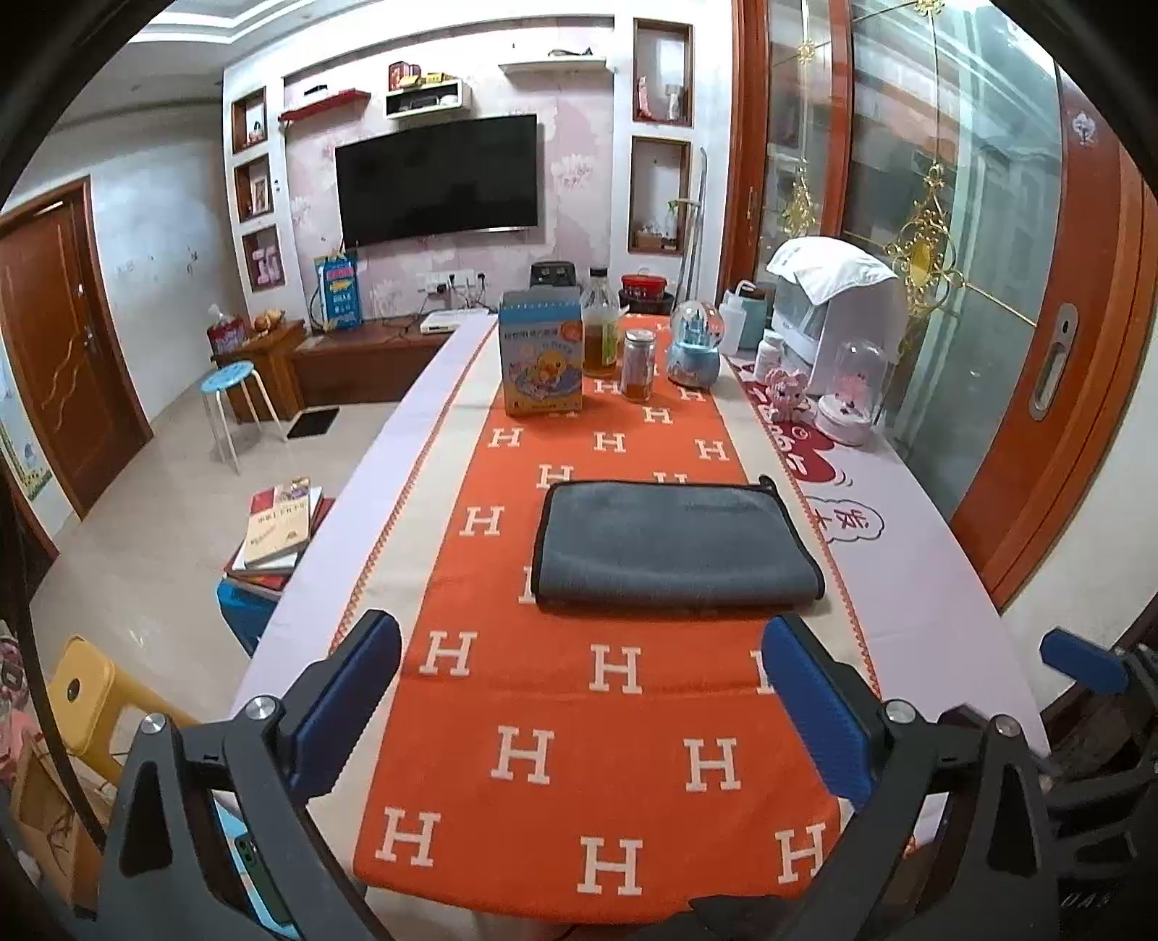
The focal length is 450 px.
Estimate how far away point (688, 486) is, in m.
0.559
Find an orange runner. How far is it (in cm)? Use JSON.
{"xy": [579, 724], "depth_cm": 32.9}
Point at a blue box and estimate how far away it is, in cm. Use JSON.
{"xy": [541, 361], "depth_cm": 64.6}
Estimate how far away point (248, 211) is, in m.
1.740
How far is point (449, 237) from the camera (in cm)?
206.7
